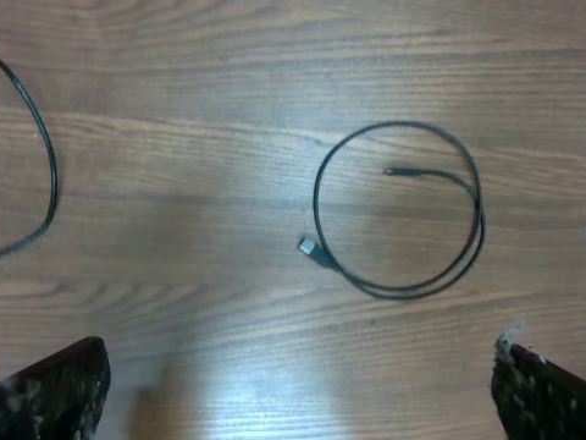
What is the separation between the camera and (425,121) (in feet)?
1.383

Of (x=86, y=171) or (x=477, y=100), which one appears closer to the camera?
(x=86, y=171)

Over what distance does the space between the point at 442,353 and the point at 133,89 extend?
0.429 m

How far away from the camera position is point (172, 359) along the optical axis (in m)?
0.405

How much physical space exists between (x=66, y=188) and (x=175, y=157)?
0.343 feet

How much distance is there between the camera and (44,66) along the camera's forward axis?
369 millimetres

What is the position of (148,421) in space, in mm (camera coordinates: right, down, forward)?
(-147, 205, 406)

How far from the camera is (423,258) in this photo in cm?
43.3

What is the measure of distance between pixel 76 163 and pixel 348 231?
274 millimetres

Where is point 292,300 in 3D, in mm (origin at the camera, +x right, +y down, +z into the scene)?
(0, 84, 416)

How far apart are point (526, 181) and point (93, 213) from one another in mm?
464

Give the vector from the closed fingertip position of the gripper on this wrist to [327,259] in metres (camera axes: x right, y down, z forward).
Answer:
(0.035, 0.008, 0.323)

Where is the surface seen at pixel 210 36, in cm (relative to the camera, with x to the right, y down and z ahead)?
(-8.0, -17.8, 38.6)

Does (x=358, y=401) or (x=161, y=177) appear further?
(x=358, y=401)

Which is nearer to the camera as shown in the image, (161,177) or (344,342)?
(161,177)

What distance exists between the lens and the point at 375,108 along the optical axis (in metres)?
0.413

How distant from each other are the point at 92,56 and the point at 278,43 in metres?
0.177

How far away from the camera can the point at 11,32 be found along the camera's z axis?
0.364 metres

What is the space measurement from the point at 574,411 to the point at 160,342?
15.44 inches

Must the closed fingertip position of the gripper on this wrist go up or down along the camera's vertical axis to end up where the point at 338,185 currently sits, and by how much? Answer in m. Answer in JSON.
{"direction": "up", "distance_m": 0.070}

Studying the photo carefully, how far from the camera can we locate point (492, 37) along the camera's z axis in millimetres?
425

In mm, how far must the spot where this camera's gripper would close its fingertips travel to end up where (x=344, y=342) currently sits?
352

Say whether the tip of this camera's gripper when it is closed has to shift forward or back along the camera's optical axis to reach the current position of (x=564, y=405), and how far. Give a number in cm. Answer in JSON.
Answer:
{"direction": "back", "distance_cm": 2.7}

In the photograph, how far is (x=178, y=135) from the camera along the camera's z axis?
389 millimetres

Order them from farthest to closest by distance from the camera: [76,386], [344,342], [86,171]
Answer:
[344,342], [86,171], [76,386]

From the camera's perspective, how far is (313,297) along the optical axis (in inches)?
16.51

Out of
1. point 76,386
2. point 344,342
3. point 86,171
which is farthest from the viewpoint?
point 344,342
